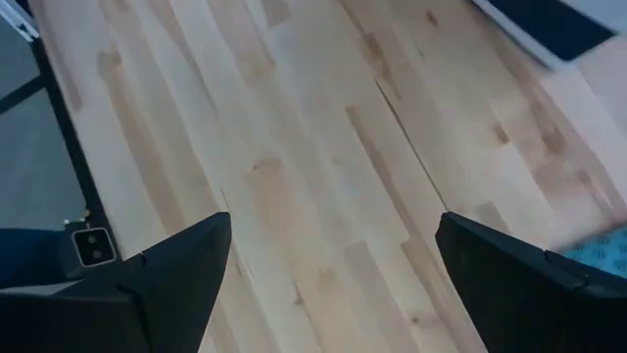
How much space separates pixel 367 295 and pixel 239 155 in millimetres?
220

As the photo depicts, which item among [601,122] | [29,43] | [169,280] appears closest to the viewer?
[169,280]

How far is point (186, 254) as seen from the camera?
0.246 feet

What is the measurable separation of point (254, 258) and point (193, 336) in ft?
1.012

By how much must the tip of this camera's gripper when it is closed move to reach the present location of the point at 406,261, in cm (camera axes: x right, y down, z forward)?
(9.1, 7.3, 23.5)

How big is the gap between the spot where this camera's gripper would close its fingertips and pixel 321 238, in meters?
0.260

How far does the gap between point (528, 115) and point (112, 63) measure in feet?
1.687

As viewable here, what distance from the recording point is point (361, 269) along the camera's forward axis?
353mm

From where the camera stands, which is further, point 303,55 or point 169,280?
point 303,55

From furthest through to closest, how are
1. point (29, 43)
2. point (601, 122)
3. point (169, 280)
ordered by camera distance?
point (29, 43) > point (601, 122) > point (169, 280)

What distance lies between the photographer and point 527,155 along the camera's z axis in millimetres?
325

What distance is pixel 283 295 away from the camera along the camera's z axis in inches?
14.58

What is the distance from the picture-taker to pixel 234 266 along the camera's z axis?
385 mm

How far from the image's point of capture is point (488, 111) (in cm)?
33.5

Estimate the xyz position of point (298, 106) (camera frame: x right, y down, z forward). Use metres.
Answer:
(-0.017, -0.083, 0.378)

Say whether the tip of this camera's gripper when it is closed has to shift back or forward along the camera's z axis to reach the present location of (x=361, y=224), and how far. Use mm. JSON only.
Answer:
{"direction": "forward", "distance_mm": 247}

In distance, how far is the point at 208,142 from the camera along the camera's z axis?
399mm

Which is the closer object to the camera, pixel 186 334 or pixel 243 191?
pixel 186 334

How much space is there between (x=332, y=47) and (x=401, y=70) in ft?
0.276

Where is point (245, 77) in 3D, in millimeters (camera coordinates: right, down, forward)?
(-82, -122, 393)

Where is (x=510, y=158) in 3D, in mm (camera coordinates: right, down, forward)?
(205, -19, 328)

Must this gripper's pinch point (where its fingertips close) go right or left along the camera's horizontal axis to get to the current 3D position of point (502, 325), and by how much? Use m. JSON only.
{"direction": "right", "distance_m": 0.036}

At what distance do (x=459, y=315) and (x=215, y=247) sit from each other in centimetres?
32.4

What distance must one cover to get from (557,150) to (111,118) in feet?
1.746

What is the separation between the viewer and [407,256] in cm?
34.4

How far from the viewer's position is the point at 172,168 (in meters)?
0.408
